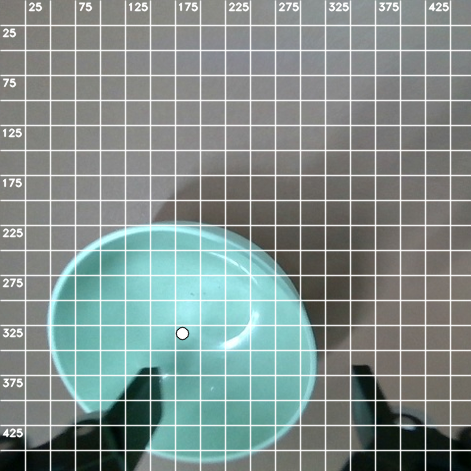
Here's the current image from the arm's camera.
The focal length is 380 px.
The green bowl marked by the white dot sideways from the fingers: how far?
left 4.8 cm
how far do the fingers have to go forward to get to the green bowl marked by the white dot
about 6.0 cm
